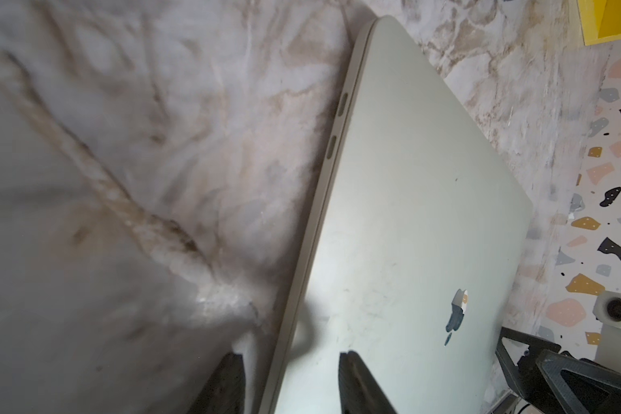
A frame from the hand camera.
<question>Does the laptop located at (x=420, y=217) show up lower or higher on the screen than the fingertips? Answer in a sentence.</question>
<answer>In the photo, the laptop located at (x=420, y=217) appears higher than the fingertips.</answer>
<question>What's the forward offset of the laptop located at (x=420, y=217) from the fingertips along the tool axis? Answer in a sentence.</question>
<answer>Depth-wise, along the approach, the laptop located at (x=420, y=217) lies in front of the fingers by 5.9 cm.</answer>
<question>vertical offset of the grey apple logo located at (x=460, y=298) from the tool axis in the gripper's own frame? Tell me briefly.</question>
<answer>Move the gripper 5.1 cm down.</answer>
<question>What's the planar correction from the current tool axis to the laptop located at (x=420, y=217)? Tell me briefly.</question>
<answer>Move the gripper 6.5 cm right and 2.3 cm up.</answer>
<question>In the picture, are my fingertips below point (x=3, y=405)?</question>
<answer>No.</answer>
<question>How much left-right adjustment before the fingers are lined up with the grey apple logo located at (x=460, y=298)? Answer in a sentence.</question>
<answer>Relative to the jaws, the side-to-side position of the grey apple logo located at (x=460, y=298) is 12.0 cm right.</answer>
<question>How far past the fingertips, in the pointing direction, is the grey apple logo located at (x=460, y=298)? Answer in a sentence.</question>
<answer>Along the tool axis, the grey apple logo located at (x=460, y=298) sits beyond the tool tip by 8.4 cm.</answer>
